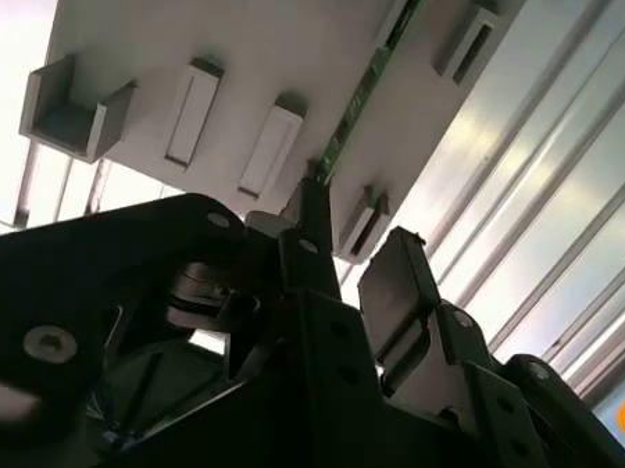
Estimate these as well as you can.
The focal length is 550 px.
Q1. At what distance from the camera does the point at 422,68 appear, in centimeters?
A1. About 28.3 cm.

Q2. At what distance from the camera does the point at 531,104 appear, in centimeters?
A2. About 29.5 cm.

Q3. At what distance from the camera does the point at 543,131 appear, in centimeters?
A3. About 30.2 cm.

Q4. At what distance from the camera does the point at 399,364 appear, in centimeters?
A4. About 12.6 cm.

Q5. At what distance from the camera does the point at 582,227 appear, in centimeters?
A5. About 32.7 cm.

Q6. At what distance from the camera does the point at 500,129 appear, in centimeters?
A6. About 30.3 cm.

